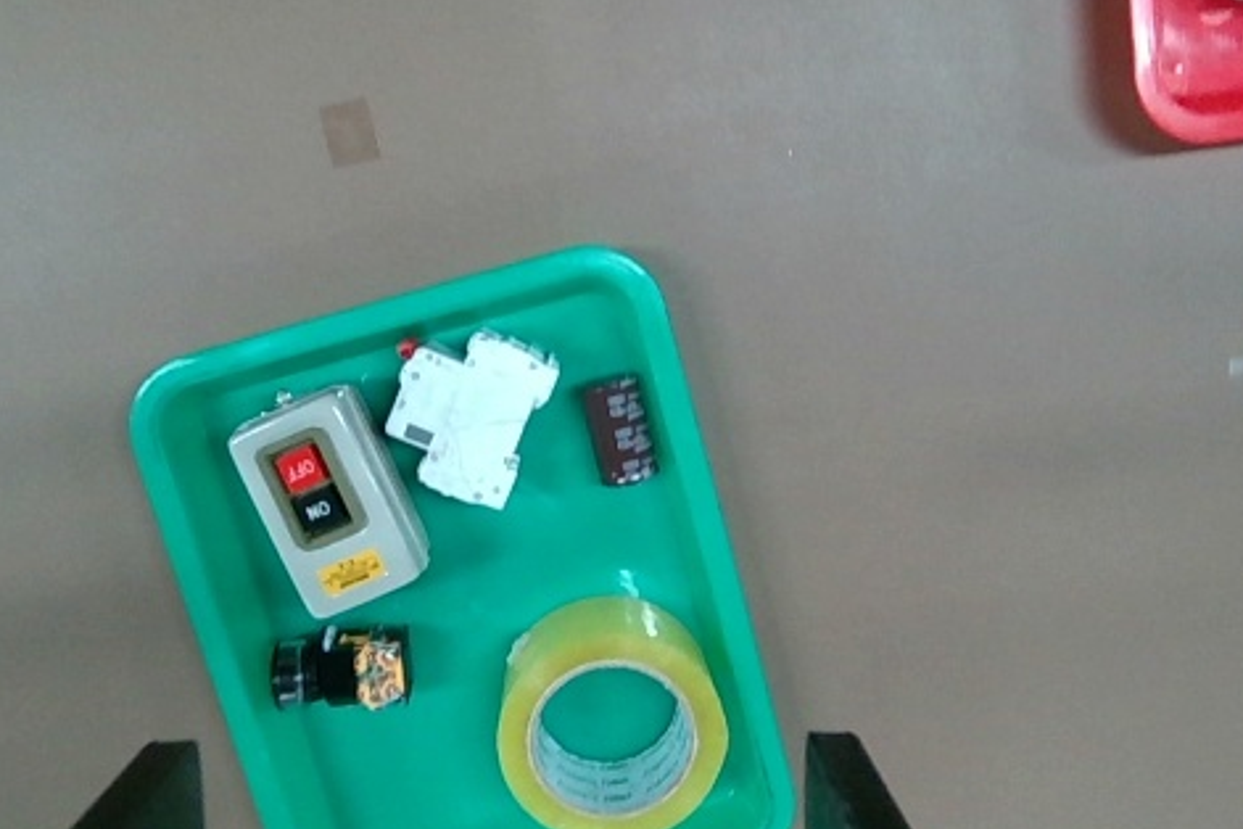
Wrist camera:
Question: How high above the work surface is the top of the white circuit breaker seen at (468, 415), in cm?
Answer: about 3.6 centimeters

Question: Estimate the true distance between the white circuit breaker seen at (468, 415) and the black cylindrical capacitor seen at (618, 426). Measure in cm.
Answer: about 7.2 centimeters

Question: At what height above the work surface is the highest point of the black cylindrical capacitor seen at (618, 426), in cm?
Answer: about 2.7 centimeters

